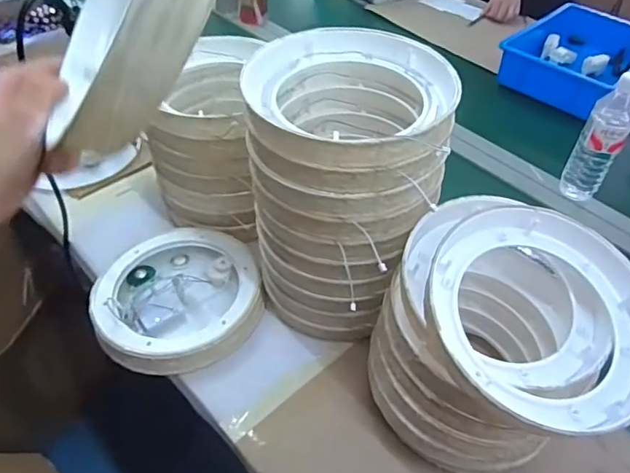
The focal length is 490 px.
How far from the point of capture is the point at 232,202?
705mm

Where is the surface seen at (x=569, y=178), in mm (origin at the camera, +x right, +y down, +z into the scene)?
(460, -105, 852)

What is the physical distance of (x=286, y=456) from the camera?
1.818 ft

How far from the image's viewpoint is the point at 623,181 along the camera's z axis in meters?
1.143

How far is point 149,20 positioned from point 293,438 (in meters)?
0.470

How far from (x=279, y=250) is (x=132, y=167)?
0.437 metres

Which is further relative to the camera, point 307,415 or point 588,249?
point 307,415

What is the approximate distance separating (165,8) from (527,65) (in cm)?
124.0

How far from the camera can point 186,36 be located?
0.254m

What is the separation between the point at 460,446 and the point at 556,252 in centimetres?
21.9

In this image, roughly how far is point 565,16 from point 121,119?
1.425 meters

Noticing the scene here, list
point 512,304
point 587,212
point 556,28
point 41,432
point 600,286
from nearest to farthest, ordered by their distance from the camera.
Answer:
point 600,286 → point 512,304 → point 587,212 → point 41,432 → point 556,28

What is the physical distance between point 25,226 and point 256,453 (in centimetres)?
68.6

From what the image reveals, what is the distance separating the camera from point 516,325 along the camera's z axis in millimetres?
566

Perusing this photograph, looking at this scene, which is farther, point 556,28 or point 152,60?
point 556,28

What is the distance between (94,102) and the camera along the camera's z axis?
0.262 m

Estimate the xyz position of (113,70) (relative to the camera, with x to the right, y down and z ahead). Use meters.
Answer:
(-0.098, -0.082, 0.252)

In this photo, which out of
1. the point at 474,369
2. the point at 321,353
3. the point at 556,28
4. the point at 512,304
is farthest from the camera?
the point at 556,28

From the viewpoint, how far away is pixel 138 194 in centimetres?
81.9

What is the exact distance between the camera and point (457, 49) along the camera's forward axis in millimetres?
1501

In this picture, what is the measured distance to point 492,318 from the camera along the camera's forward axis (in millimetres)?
587

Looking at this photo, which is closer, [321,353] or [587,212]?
[321,353]

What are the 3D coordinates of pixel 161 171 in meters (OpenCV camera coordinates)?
(-0.215, -0.092, 0.724)
